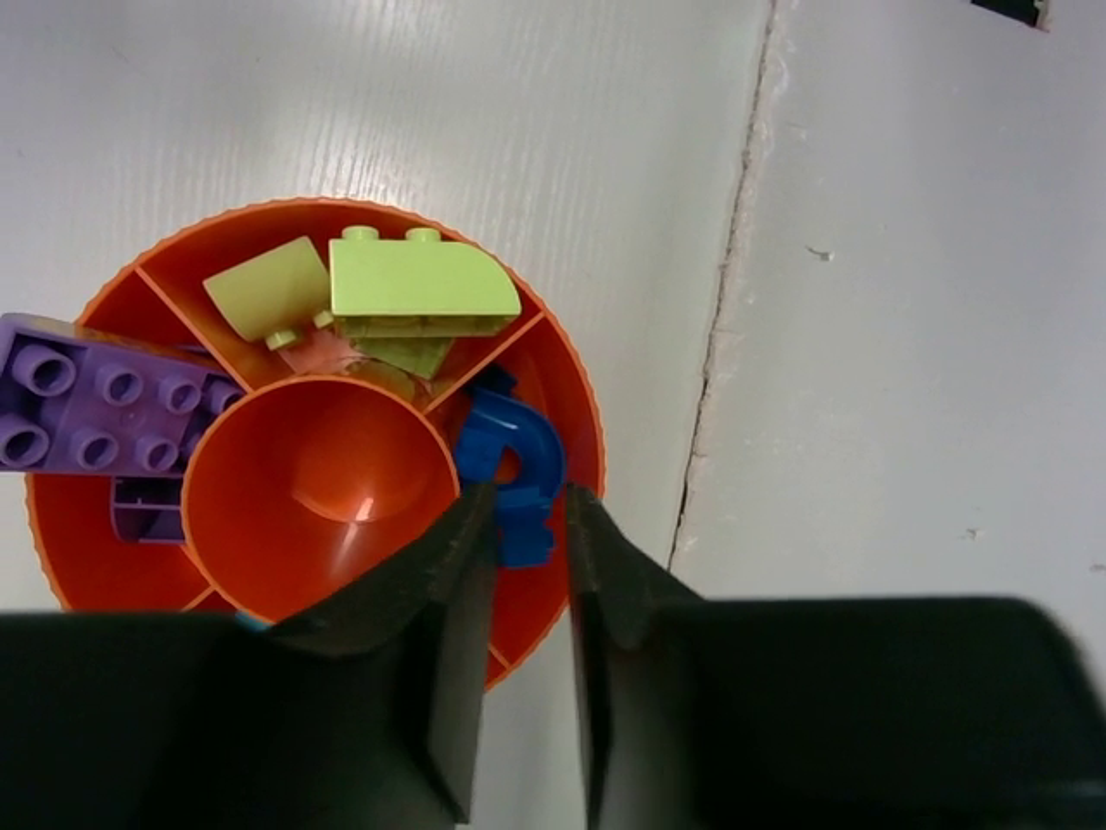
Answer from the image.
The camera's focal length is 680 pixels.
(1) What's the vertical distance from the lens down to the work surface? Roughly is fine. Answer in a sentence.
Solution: The camera is at 276 millimetres.
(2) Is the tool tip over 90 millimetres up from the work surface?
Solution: Yes
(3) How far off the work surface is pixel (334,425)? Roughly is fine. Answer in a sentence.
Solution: It's 33 millimetres up.
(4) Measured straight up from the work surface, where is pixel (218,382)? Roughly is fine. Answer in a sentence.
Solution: Its height is 82 millimetres.
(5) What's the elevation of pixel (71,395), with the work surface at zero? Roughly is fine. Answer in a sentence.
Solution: Its height is 111 millimetres.
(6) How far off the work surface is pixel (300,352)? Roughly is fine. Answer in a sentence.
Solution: It's 43 millimetres up.
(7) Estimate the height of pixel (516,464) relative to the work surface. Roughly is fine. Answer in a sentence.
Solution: Its height is 41 millimetres.
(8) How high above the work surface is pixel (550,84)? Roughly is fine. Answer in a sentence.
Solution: It's 0 millimetres up.
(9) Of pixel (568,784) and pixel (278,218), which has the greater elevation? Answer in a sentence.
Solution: It's pixel (278,218).
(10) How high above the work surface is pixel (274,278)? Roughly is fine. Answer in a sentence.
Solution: Its height is 72 millimetres.
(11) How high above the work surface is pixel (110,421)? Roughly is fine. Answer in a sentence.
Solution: Its height is 103 millimetres.
